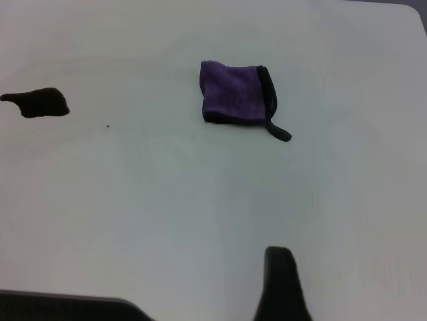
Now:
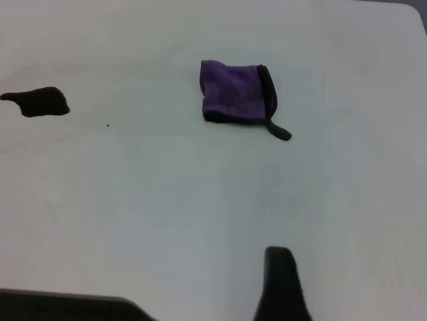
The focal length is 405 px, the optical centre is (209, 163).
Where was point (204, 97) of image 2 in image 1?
[204, 98]
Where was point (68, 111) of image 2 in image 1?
[68, 112]
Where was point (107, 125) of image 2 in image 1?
[107, 126]
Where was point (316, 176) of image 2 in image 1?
[316, 176]
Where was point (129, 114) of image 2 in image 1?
[128, 115]
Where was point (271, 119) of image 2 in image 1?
[271, 120]
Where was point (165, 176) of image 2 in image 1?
[164, 177]
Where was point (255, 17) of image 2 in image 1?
[255, 17]
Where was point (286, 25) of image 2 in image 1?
[286, 26]
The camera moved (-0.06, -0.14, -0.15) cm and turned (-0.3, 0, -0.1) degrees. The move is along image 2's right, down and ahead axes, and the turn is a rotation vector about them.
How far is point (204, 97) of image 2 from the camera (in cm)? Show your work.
Match in image 1: (204, 98)
Lens distortion: small
Without the rotation = (204, 98) rotated by (0.3, 0, 0.1) degrees = (204, 96)
Disparity in y = 96 − 97 = -1 px, too small to triangulate
Estimated depth ≈ 61.2 cm
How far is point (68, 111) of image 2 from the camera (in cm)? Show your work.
Match in image 1: (68, 112)
Lens distortion: small
Without the rotation = (68, 112) rotated by (0.3, 0, 0.1) degrees = (68, 110)
Disparity in y = 110 − 111 = -1 px, too small to triangulate
Estimated depth ≈ 60.1 cm
